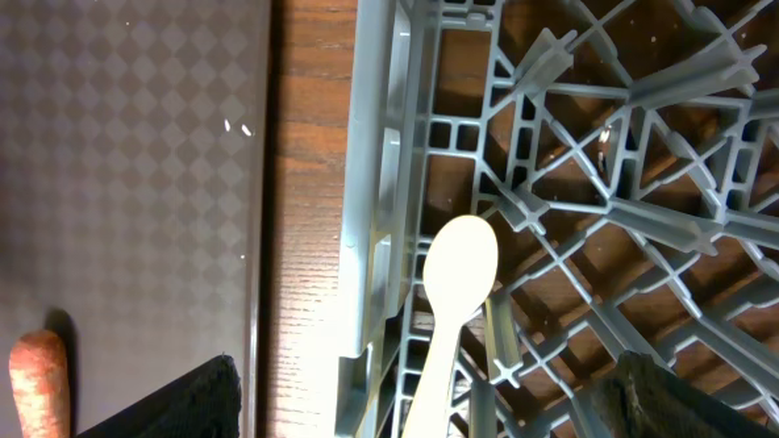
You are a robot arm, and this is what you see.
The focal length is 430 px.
**Question:** Is the orange stick further left than the gripper is? Yes or no?
**Answer:** yes

**Question:** how much further forward from the fingertips to the orange stick
Tell me briefly.
**Answer:** About 0.129 m.

